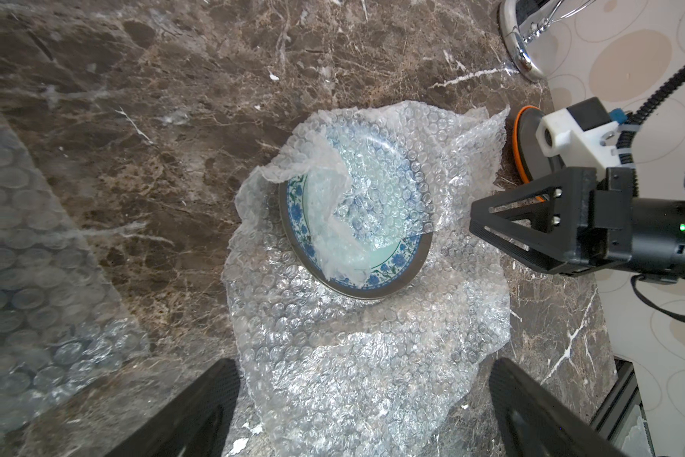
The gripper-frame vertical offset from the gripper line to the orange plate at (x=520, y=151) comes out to 0.017 meters up.
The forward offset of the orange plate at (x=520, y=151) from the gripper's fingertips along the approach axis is 0.303 meters.
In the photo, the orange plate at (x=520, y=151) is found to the right of the gripper.
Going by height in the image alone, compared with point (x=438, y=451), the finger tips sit higher.
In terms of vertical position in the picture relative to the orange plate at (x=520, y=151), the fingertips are further down.
